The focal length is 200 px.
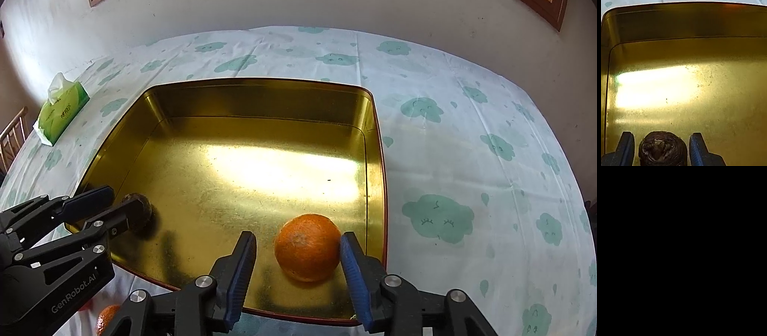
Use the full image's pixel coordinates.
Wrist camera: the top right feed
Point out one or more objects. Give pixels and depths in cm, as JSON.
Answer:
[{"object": "gold metal tray", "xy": [691, 20], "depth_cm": 20.2}, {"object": "dark brown wrinkled fruit", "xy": [662, 154], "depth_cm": 12.0}]

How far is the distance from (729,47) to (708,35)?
0.092ft

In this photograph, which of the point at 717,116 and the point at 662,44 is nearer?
the point at 717,116

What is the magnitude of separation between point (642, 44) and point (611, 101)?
0.077m

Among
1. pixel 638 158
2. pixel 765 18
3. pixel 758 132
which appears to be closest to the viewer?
pixel 638 158

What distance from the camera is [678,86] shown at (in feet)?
0.603

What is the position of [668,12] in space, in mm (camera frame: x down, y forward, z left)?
(-71, 188, 14)

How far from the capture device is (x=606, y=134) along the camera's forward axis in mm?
147

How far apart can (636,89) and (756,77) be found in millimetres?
124

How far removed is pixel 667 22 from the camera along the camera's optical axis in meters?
0.198

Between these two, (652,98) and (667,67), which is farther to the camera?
(667,67)

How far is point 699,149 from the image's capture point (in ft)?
0.318

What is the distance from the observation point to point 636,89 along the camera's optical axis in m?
0.177

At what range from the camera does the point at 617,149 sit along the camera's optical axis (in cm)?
9.1

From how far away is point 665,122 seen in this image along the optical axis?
0.529ft

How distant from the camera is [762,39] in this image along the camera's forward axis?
9.40 inches

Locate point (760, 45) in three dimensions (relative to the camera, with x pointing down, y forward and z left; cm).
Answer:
(-4.6, 23.1, -9.7)
